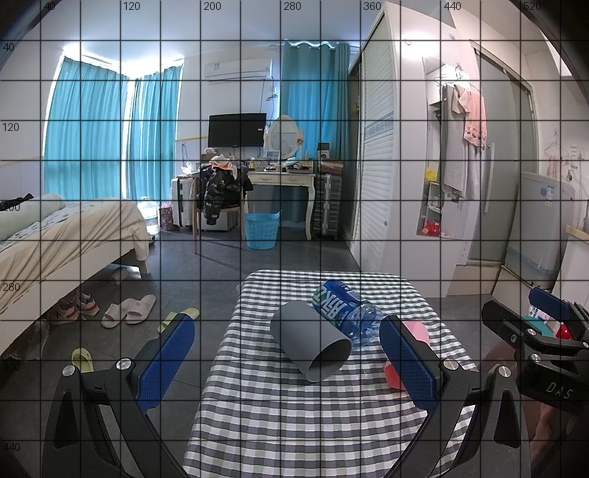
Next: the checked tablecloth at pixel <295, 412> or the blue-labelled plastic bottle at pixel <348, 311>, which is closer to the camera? the checked tablecloth
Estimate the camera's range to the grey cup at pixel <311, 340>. 0.24 m
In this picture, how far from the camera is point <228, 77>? 2.14 m
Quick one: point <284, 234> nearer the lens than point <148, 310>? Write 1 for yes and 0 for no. 0
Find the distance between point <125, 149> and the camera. 2.58 m
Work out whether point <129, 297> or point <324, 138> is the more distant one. point <324, 138>
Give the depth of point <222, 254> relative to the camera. 1.95 m
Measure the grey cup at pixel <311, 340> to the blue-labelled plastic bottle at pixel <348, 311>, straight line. 0.09 m
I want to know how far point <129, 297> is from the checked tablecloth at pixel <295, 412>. 1.42 m
